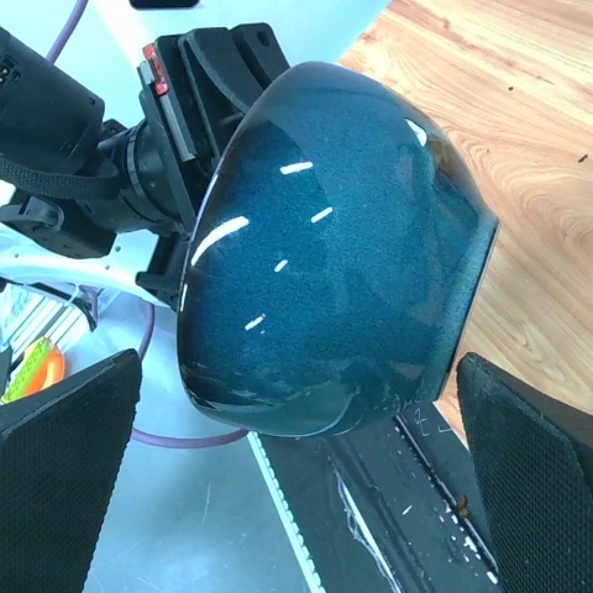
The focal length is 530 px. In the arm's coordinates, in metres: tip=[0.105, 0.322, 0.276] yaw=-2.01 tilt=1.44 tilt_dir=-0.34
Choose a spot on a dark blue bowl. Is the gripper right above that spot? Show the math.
Dark blue bowl: at (347, 225)
Where the gripper would land: (558, 499)
Offset right in the picture ≈ 0.034 m (as if seen from straight overhead; perspective puts the point's pixel left of the landing spot)
Offset up in the picture ≈ 0.018 m
Picture right, in the arm's axes = (cos(yaw), sin(yaw)) = (cos(-2.01), sin(-2.01)) = (-0.425, -0.905)
Picture up, in the arm's axes = (-sin(yaw), cos(yaw)) = (0.905, -0.425)
Move = offset right × picture right + offset up × picture up = 0.034 × (-0.425, -0.905) + 0.018 × (0.905, -0.425) = (0.002, -0.038) m
Target = tip + move = (0.105, 0.322) + (0.002, -0.038) = (0.107, 0.284) m
Length of the move = √(0.002² + (-0.038)²) = 0.038 m
Lined up (within 0.02 m)? 0.038 ≥ 0.02, so no
